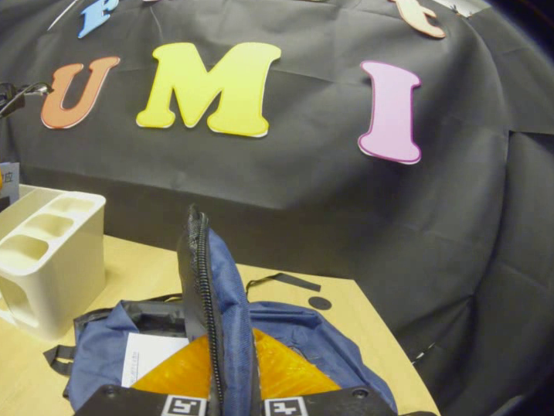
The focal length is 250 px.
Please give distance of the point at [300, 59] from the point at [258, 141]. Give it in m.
Around 0.292 m, point to point.
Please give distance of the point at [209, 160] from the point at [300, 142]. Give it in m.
Around 0.221 m, point to point.
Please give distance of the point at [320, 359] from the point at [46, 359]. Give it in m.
Around 0.390 m, point to point.
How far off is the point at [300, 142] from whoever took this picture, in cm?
It's about 57.7 cm away.
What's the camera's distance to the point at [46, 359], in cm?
16.2 cm, roughly.
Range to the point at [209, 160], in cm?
Roughly 59.1 cm.
